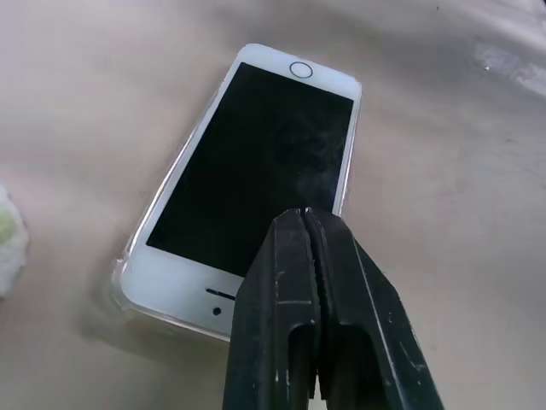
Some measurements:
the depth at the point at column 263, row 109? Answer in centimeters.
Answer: It's 13.2 cm away.
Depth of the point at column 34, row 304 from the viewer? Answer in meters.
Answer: Maybe 0.084 m.
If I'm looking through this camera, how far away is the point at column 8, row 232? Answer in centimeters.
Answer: The point at column 8, row 232 sits about 8.6 cm away.
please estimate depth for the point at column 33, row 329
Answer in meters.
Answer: Its depth is about 0.081 m.
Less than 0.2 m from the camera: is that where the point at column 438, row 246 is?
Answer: Yes
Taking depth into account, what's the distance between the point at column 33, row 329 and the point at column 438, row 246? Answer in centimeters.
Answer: ~12.3 cm
